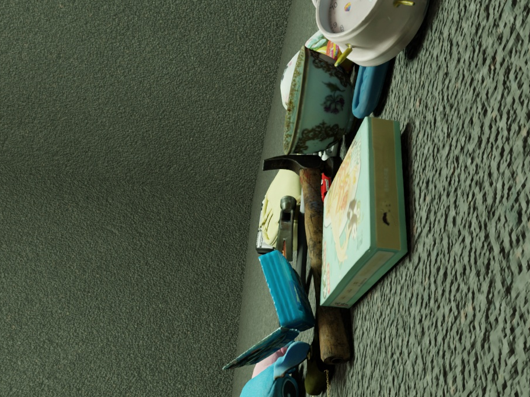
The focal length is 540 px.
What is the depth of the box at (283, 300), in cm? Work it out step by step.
Edges: (275, 249), (237, 367)
Real span ≈ 17.2 cm
Span in pixels = sqrt((275 - 237)^2 + (367 - 249)^2) = 124 px
Depth = focal length * real span / span in pixels = 540 * 17.2 / 124 = 74.9 cm
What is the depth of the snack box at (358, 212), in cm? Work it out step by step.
Edges: (367, 117), (361, 297)
Real span ≈ 19.6 cm
Span in pixels = sqrt((367 - 361)^2 + (297 - 117)^2) = 180 px
Depth = focal length * real span / span in pixels = 540 * 19.6 / 180 = 58.8 cm
